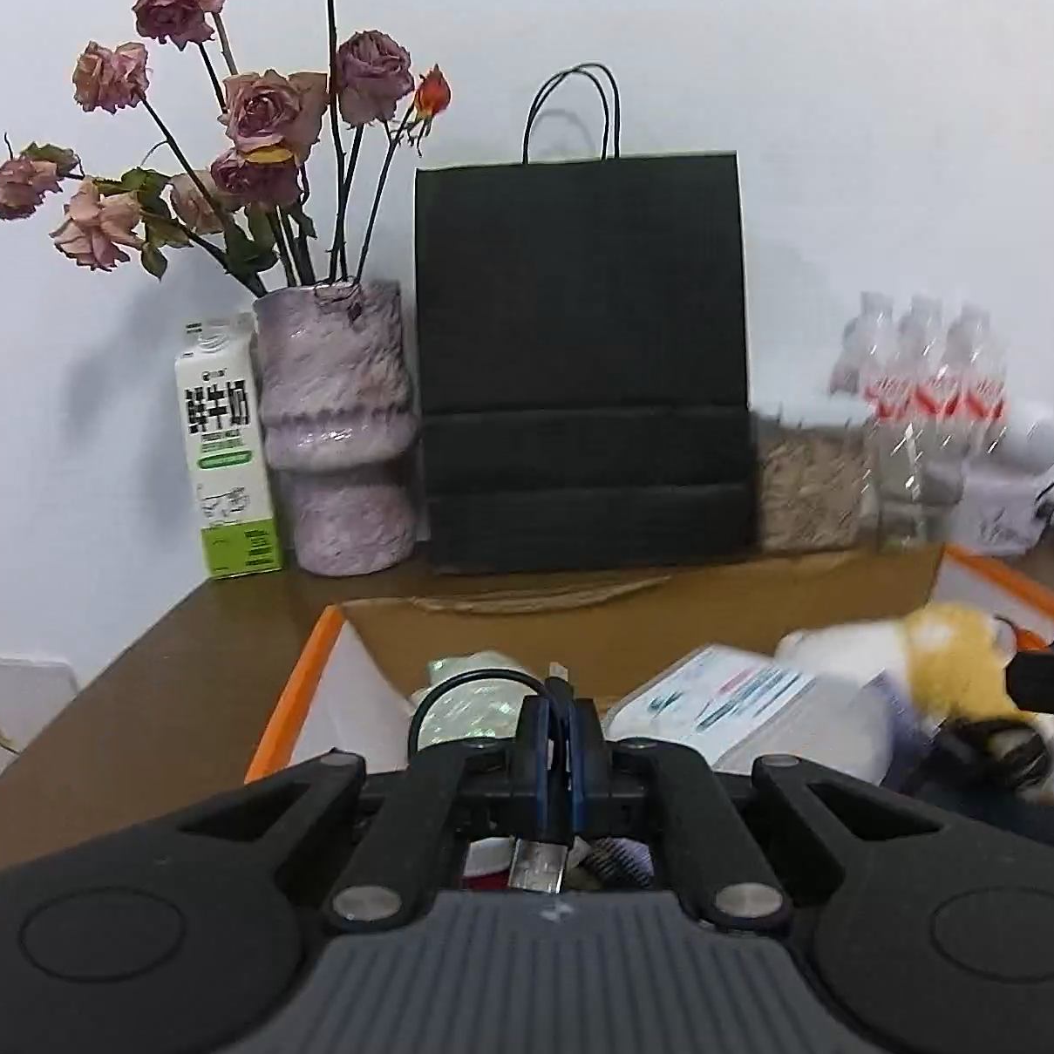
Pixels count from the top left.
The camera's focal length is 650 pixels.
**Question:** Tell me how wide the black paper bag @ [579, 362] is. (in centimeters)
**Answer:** 25.6 centimeters.

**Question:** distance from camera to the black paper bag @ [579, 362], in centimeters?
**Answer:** 48.3 centimeters.

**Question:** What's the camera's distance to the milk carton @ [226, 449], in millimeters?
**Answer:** 514 millimeters.

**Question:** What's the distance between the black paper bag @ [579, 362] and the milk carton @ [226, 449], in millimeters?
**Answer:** 314 millimeters.

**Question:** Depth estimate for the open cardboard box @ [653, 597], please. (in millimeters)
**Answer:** 312 millimeters.

